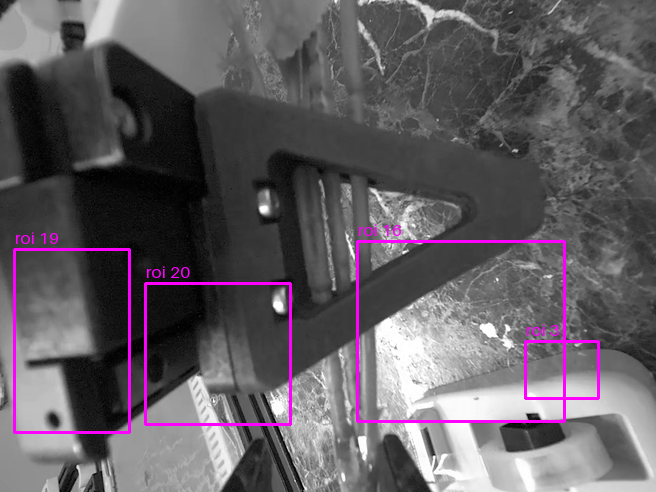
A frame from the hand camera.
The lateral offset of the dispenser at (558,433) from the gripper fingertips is 10.1 cm to the right.
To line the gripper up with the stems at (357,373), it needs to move 0.9 cm to the right.
